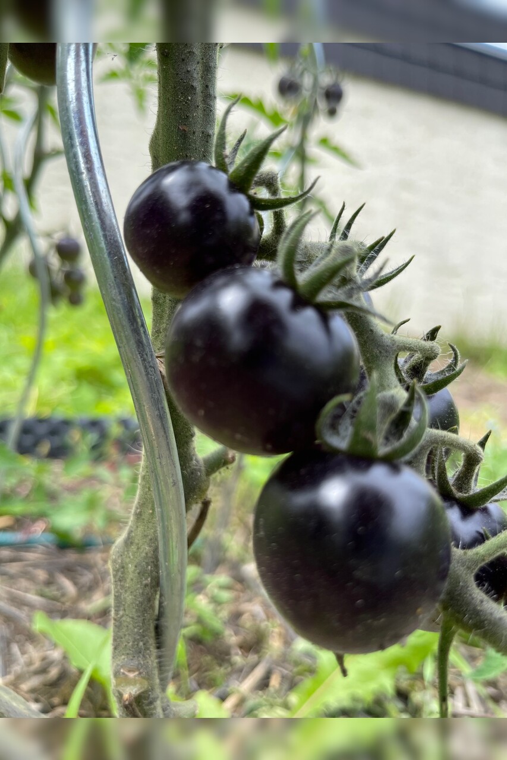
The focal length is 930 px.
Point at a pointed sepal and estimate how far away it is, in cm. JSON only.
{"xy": [411, 428], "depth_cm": 21.0}
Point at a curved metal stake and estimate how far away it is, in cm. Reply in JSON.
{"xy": [125, 330], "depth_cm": 22.9}
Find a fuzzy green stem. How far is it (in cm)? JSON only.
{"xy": [138, 536], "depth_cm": 27.3}
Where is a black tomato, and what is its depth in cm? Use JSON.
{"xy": [351, 550], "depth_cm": 20.0}
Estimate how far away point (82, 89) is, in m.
0.238
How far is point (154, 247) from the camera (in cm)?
23.1
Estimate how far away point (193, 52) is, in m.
0.250
